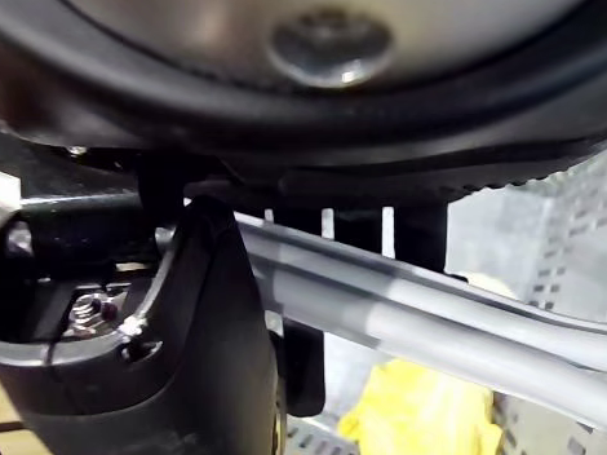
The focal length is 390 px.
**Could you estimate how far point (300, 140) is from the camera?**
54 millimeters.

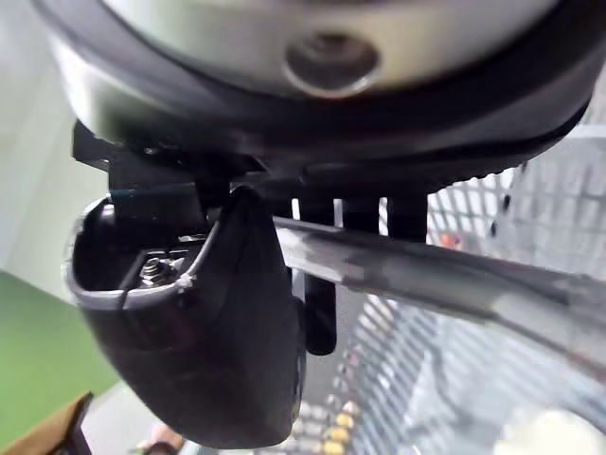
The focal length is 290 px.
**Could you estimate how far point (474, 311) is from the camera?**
79 millimeters.

